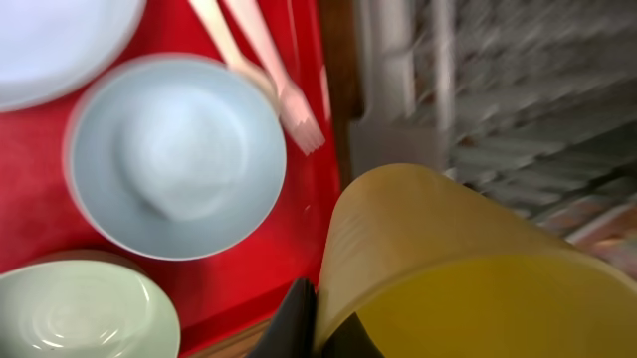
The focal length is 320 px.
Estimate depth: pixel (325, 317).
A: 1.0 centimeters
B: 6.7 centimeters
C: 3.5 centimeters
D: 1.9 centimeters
B
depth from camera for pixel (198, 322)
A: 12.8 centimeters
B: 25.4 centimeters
B
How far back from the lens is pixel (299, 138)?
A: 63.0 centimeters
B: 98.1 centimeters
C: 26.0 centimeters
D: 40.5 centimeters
C
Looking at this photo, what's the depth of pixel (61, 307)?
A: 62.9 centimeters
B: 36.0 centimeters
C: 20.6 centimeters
C
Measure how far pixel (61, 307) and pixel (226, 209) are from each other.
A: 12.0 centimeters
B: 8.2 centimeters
A
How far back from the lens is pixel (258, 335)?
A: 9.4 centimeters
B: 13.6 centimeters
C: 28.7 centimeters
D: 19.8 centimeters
C
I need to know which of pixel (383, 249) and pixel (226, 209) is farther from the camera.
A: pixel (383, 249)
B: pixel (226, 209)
B
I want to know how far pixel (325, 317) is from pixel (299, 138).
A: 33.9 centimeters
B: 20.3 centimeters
B
